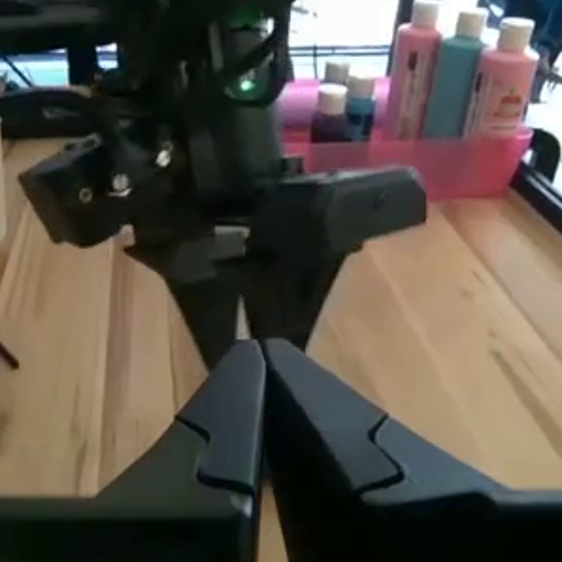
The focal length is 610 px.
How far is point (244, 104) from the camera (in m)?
0.25
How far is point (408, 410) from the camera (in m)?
0.38
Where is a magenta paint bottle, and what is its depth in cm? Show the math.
Position in the image: (508, 66)
Edge pixels: (491, 136), (519, 19)
Size in pixels = sqrt((519 - 491)**2 + (136 - 19)**2) = 120 px
Real size ~ 10.3 cm
Distance = focal length * real size / size in pixels = 610 * 10.3 / 120 = 52.4 cm
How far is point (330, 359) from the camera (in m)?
0.42
